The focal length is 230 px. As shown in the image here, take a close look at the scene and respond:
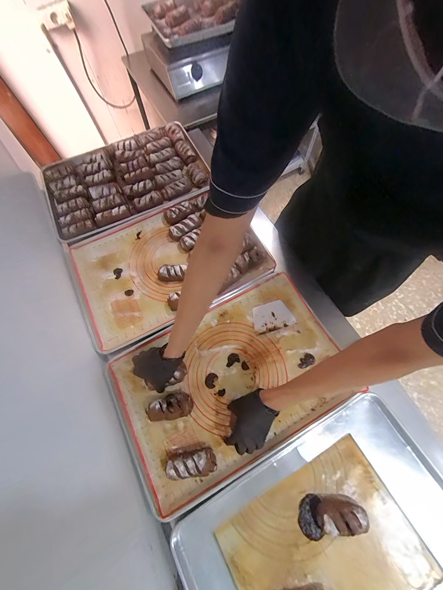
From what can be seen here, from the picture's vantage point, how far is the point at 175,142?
90.4cm

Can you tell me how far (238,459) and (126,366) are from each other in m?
0.374

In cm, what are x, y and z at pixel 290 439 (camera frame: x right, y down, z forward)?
(17.0, 35.4, 57.0)

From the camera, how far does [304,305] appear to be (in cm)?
70.0

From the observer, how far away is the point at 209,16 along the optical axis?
92.4cm

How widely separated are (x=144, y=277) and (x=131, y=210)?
0.251 metres

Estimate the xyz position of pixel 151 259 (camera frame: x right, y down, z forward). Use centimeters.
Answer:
(-23.4, -12.0, 77.3)

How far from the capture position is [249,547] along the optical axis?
51.7 centimetres

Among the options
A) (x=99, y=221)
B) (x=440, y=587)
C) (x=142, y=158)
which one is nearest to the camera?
(x=440, y=587)

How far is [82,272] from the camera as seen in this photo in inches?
29.47

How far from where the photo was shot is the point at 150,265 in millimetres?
770

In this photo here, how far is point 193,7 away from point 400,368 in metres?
1.439

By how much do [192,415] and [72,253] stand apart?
0.622 meters

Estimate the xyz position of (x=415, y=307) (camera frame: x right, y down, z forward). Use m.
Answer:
(1.160, 0.076, 1.385)

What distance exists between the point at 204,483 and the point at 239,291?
49.5 centimetres

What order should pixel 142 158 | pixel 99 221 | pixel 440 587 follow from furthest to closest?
pixel 142 158
pixel 99 221
pixel 440 587

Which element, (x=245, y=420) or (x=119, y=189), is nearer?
(x=245, y=420)

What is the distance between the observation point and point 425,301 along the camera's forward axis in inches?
54.36

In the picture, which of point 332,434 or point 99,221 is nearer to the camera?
point 332,434

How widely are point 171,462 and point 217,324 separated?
14.10 inches

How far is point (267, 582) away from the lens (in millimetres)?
490

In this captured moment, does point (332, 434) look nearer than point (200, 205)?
Yes

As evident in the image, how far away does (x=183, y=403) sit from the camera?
59.6 centimetres
